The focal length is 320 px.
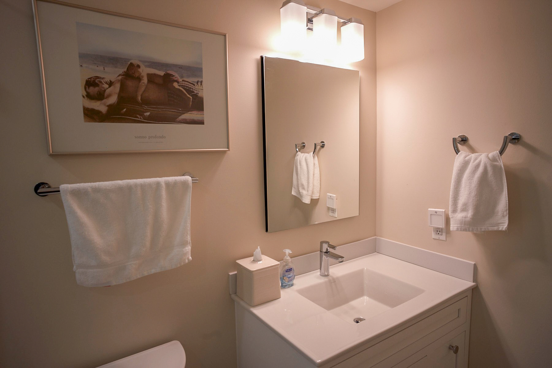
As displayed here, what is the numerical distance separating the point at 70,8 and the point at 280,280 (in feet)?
4.15

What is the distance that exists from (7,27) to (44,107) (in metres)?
0.24

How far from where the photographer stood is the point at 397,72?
5.76 feet

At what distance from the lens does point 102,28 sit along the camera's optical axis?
3.51 feet

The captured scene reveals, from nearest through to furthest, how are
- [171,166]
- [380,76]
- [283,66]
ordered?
[171,166], [283,66], [380,76]

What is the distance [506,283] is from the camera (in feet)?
4.56

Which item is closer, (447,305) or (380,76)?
(447,305)

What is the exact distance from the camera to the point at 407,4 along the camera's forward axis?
66.0 inches

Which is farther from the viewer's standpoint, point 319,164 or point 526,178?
point 319,164

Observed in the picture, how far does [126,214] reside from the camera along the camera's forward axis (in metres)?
1.07

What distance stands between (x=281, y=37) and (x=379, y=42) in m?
0.70

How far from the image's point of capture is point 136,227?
108cm

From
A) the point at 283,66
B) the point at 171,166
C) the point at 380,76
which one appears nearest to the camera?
the point at 171,166

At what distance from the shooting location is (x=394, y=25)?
1.76 metres

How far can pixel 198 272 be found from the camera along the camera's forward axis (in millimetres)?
1323

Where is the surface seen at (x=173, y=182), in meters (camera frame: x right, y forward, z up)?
(-0.36, 1.14, 0.01)

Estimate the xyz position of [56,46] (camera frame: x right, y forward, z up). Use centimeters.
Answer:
(-69, 100, 43)

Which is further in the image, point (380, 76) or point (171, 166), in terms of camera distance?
point (380, 76)

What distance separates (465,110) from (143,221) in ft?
4.75

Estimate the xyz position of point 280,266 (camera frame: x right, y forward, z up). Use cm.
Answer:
(2, 148, -38)

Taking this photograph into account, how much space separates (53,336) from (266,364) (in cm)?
75

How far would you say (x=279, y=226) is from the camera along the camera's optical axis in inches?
60.4

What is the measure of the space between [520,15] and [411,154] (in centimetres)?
72
